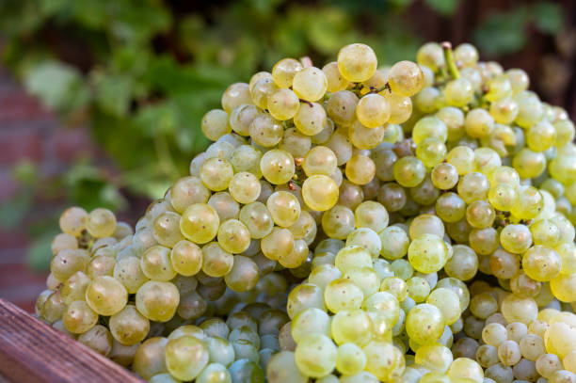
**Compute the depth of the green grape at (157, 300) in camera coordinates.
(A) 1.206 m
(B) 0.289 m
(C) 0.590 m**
B

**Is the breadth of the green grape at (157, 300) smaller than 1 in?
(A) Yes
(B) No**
A

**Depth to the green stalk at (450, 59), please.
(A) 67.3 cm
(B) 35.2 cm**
B

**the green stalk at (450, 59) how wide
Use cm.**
0.4 cm

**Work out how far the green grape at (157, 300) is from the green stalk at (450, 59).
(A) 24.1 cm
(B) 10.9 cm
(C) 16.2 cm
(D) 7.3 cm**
C

